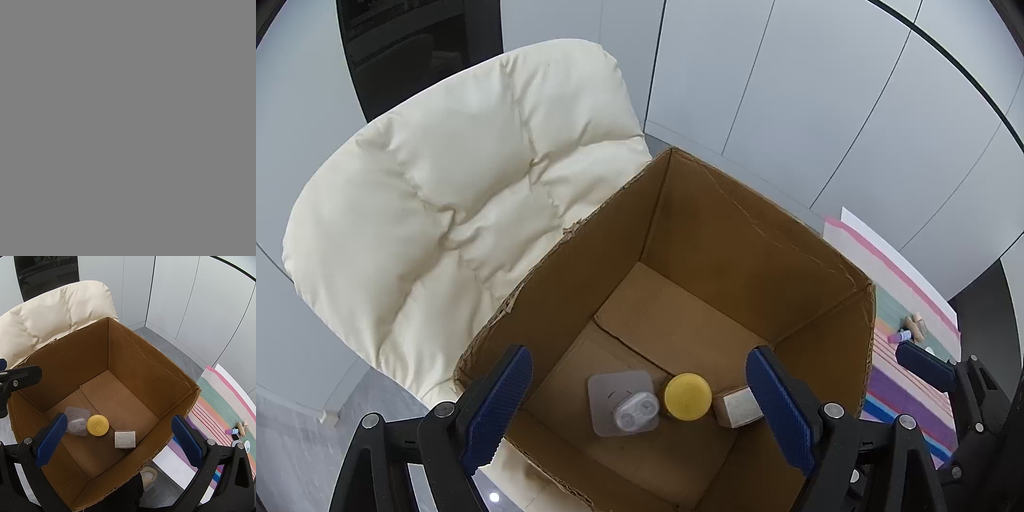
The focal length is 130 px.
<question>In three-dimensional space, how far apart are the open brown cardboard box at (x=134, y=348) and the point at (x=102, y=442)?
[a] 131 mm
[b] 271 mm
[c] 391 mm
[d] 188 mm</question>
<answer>[b] 271 mm</answer>
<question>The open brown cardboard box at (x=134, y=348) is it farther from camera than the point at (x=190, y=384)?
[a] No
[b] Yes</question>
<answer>[b] Yes</answer>
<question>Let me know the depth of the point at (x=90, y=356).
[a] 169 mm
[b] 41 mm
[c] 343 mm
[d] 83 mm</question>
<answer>[c] 343 mm</answer>
